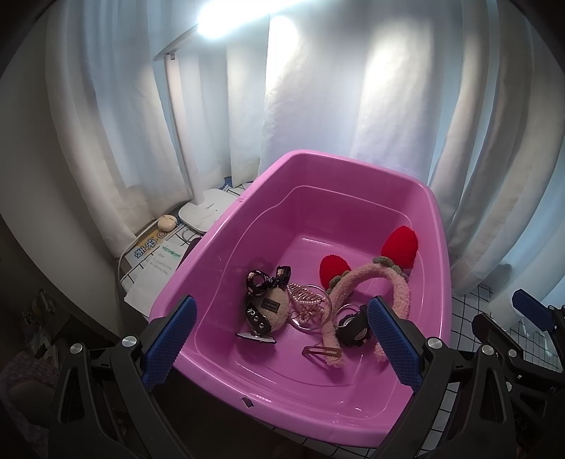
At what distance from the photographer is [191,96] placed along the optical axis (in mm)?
368

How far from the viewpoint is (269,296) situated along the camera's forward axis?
0.318m

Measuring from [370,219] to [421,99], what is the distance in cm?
22.8

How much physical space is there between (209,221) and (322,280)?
0.934ft

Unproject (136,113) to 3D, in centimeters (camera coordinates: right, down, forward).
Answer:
(-29.0, -24.3, 30.6)

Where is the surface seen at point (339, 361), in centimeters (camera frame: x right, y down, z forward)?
(7.5, 16.6, 24.8)

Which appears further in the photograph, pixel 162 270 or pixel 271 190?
pixel 162 270

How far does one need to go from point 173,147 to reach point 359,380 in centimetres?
56.1

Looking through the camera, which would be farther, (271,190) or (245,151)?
(245,151)

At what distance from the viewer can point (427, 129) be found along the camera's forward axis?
0.764 ft

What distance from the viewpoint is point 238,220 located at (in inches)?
9.87

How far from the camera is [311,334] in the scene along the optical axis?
31.7cm

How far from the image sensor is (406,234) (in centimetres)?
27.4

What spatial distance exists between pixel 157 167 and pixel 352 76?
44.0 centimetres

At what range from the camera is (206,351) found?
21.7 cm

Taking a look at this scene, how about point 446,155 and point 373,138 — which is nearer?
point 446,155

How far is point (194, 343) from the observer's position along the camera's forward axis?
194 millimetres

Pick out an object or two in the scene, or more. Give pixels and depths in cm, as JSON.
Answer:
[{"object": "black ribbon", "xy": [268, 303], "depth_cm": 31.1}, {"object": "pink plastic tub", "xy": [247, 219], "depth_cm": 26.7}, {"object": "flat hair clip", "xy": [323, 351], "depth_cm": 27.3}, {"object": "black watch", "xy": [353, 324], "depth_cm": 27.5}]
